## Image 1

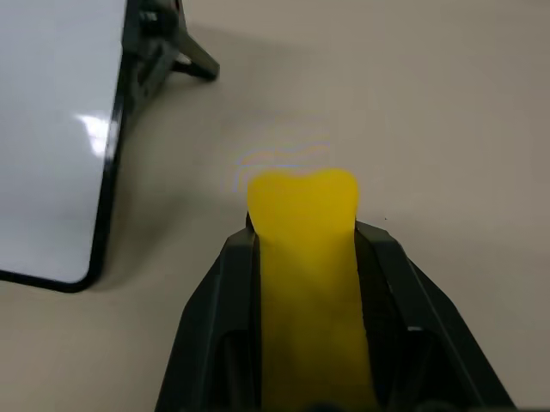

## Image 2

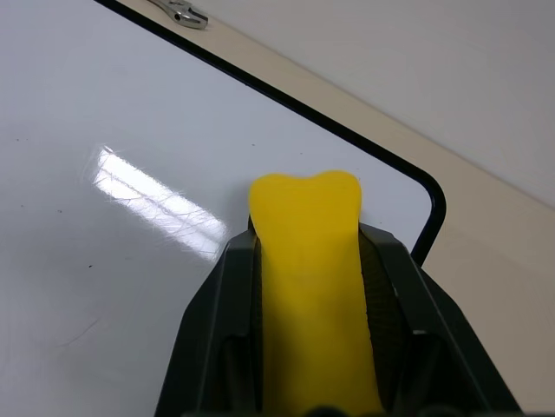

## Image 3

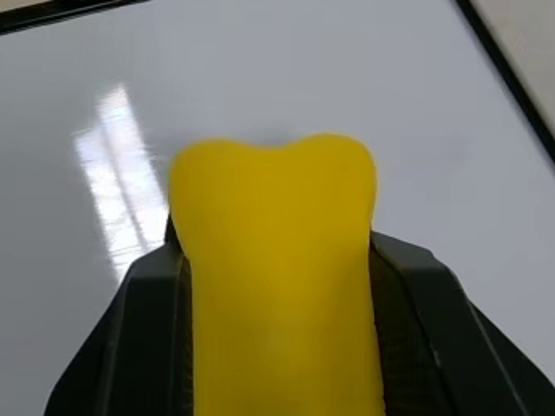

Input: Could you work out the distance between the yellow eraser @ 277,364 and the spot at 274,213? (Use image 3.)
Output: Looks like 0.9 inches.
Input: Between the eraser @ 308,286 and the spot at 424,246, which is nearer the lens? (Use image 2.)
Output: The eraser @ 308,286 is nearer.
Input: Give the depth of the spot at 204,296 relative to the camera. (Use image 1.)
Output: 2.7 inches or so.
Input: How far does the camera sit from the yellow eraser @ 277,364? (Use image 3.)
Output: Roughly 3.3 inches from the viewpoint.
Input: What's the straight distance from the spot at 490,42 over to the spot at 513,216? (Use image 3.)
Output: I'd say 1.6 inches.
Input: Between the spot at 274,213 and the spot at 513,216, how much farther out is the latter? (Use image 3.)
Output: by 1.0 inches
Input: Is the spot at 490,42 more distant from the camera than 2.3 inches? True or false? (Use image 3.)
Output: True
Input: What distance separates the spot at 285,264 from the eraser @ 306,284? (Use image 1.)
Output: They're about 0.3 inches apart.
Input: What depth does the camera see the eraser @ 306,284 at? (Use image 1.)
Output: The eraser @ 306,284 sits about 3.3 inches away.
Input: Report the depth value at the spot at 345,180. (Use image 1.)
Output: Roughly 4.0 inches from the viewpoint.
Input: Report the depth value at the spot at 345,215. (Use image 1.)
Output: The camera is 3.8 inches from the spot at 345,215.
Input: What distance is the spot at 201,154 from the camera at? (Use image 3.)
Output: 3.9 inches or so.
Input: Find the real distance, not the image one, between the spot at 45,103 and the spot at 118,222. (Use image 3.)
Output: It comes to 1.1 inches.
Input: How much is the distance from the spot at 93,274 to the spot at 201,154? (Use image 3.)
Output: About 1.2 inches.
